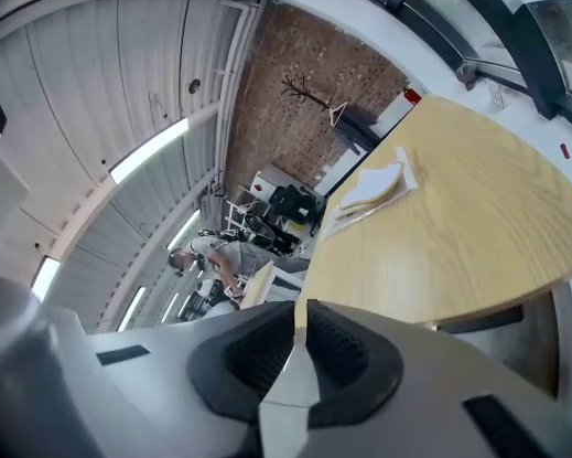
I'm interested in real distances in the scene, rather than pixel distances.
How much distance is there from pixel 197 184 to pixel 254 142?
1865 millimetres

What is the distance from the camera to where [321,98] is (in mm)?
2047

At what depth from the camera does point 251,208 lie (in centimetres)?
453.1

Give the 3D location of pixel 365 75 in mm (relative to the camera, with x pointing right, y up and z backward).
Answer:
(1003, 2014, -1542)

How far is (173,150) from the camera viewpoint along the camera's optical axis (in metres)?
2.48

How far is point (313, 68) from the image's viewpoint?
5.689ft

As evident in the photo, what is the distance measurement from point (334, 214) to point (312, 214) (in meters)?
2.18

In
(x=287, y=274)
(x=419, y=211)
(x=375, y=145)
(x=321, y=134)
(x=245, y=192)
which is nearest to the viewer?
(x=419, y=211)

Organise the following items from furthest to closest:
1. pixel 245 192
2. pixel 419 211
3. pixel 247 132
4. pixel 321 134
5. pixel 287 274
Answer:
pixel 245 192, pixel 247 132, pixel 321 134, pixel 287 274, pixel 419 211

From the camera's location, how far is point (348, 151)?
258.2 cm

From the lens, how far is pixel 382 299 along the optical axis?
8.91 inches

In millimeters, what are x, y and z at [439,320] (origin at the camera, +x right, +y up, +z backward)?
(170, -107, -131)

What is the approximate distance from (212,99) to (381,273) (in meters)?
3.63

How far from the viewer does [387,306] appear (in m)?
0.21

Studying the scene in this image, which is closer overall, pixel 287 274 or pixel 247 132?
pixel 287 274

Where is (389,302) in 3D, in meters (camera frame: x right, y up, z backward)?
(0.151, -0.112, -0.211)

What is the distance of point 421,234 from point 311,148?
3.02m

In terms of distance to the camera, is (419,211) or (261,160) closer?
(419,211)

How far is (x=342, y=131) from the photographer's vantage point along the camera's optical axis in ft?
6.84

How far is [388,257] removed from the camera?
0.26 meters

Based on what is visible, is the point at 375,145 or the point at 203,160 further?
the point at 203,160

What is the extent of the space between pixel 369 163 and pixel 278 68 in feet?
8.48

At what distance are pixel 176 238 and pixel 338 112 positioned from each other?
164.42 inches
